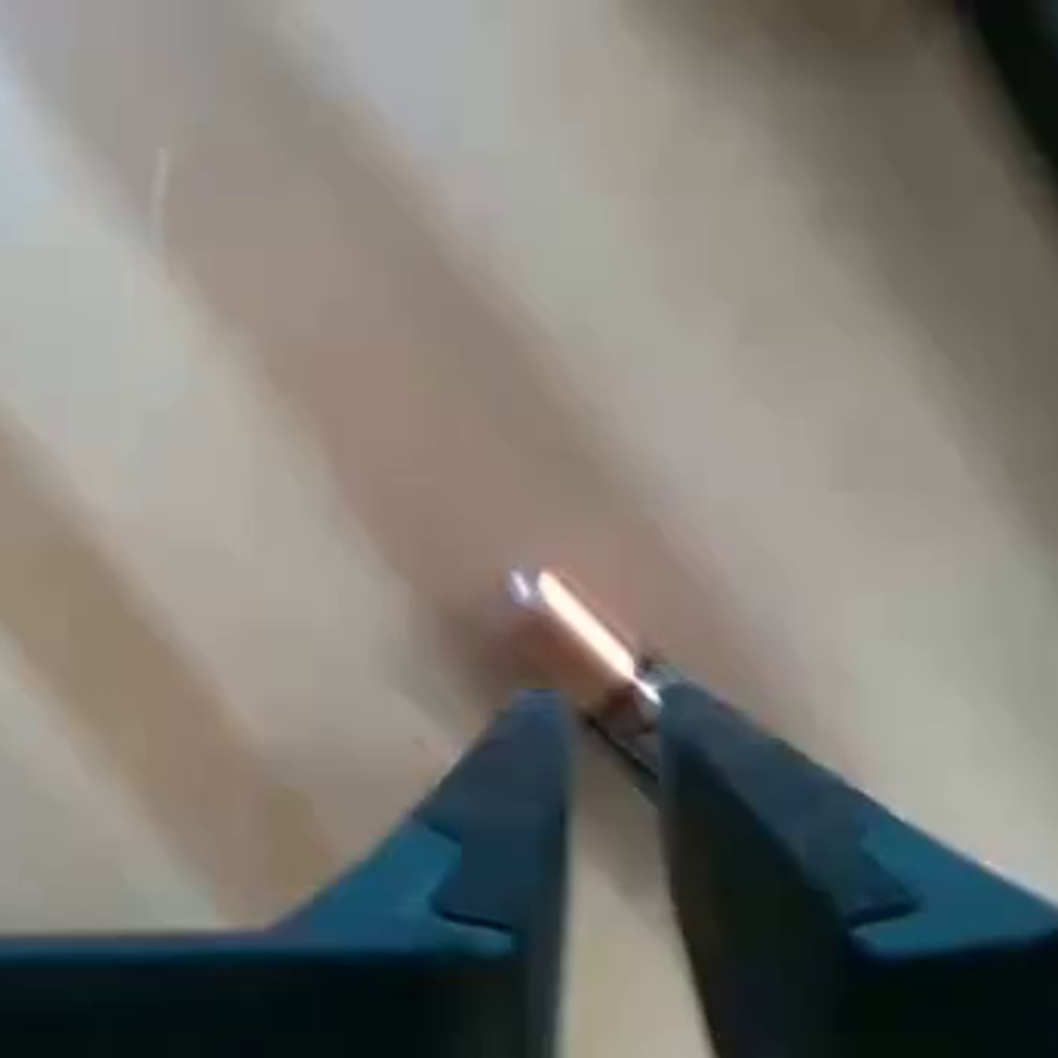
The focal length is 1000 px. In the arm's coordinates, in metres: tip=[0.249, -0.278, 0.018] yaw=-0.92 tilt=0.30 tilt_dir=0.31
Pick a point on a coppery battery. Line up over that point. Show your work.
Coppery battery: at (582, 641)
Going straight down, the gripper lands at: (593, 683)
Gap right in the picture ≈ -0.002 m
Gap up in the picture ≈ 0.005 m
Picture right, in the arm's axes = (cos(yaw), sin(yaw)) = (cos(-0.92), sin(-0.92)) = (0.606, -0.796)
Picture up, in the arm's axes = (-sin(yaw), cos(yaw)) = (0.796, 0.606)
Move = gap right × picture right + gap up × picture up = -0.002 × (0.606, -0.796) + 0.005 × (0.796, 0.606) = (0.003, 0.005) m
New position = tip + move = (0.249, -0.278) + (0.003, 0.005) = (0.252, -0.273) m
Distance to move = √(0.003² + 0.005²) = 0.006 m
Lined up to begin with (within 0.02 m)? 0.006 < 0.02, so yes
